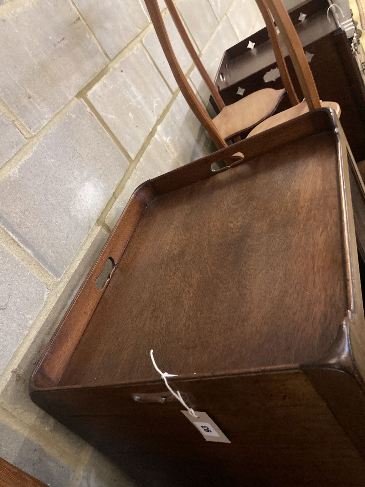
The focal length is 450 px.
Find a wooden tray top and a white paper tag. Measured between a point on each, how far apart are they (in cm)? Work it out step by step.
Wooden tray top: pixel (226, 274), depth ≈ 51.3 cm
White paper tag: pixel (207, 427), depth ≈ 46.3 cm
Offset across the image ≈ 15.4 cm
Depth offset = 51.3 − 46.3 = 5.0 cm
Distance = √(offset across the image² + depth offset²) = √(15.4² + 5.0²) = 16.2 cm
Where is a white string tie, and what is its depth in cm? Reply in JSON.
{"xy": [170, 388], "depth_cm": 43.0}
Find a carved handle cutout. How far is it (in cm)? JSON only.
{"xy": [154, 397], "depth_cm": 44.7}
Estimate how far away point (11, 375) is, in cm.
55.5
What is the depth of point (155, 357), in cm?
47.3
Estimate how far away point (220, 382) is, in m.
0.40
